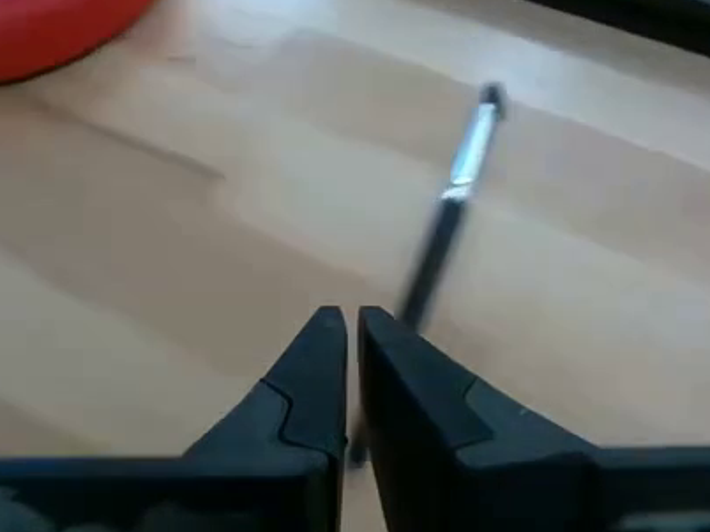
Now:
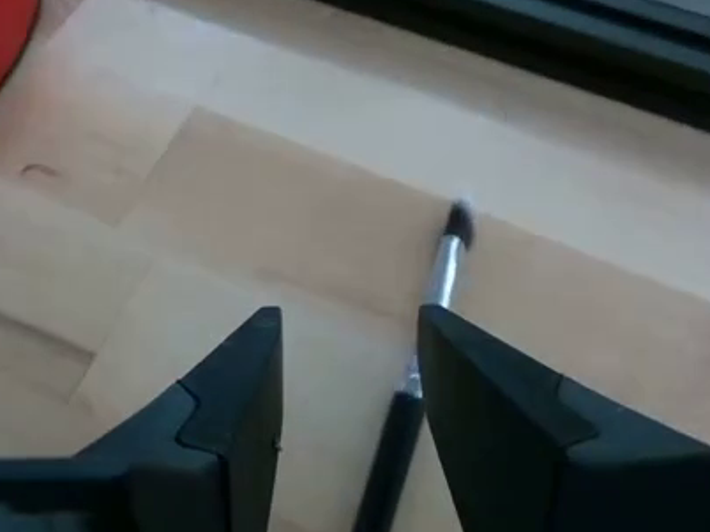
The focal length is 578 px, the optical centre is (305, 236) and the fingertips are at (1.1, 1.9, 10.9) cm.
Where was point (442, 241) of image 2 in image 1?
[480, 107]
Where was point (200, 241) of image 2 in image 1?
[298, 107]
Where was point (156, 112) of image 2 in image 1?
[266, 26]
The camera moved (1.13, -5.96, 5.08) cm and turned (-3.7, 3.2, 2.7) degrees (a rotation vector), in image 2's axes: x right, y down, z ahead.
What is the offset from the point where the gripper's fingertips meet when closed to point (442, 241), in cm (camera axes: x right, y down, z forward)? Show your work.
In image 1: (480, 107)
Lens distortion: small
Corrected for the turn = (480, 107) rotated by (3.7, -3.2, -2.7) degrees = (441, 62)
Disparity in y = 62 - 241 = -179 px
Pixels from centre = 62 - 236 = -174 px
Depth = (focal length * move down - pixels from centre * move ahead) / disparity = (578 * (-5.96) - (-174) * 5.08) / (-179) = (-3444.88 - (-883.92)) / (-179) = -2560.96 / (-179) = 14.3 cm
Right of the camera = (x - centre x) * depth / focal length = (442 - 305) * 14.3 / 578 = 3.4 cm
Down from the camera = (y - centre y) * depth / focal length = (241 - 236) * 14.3 / 578 = 0.1 cm
From the fingertips = (right, down, depth) - fingertips = (3.4, 0.1, 14.3) - (1.1, 1.9, 10.9) = (2.3, -1.8, 3.4) cm
Is that point where the fingertips would close? no
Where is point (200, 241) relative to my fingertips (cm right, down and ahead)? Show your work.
In image 1: (298, 107)
Lens distortion: small
Corrected for the turn = (298, 107) rotated by (3.7, -3.2, -2.7) degrees = (258, 68)
Disparity in y = 68 - 241 = -173 px
Pixels from centre = 68 - 236 = -168 px
Depth = (focal length * move down - pixels from centre * move ahead) / disparity = (578 * (-5.96) - (-168) * 5.08) / (-173) = (-3444.88 - (-853.44)) / (-173) = -2591.44 / (-173) = 15.0 cm
Right of the camera = (x - centre x) * depth / focal length = (200 - 305) * 15.0 / 578 = -2.7 cm
Down from the camera = (y - centre y) * depth / focal length = (241 - 236) * 15.0 / 578 = 0.1 cm
From the fingertips = (right, down, depth) - fingertips = (-2.7, 0.1, 15.0) - (1.1, 1.9, 10.9) = (-3.8, -1.8, 4.1) cm
Is that point where the fingertips would close? no
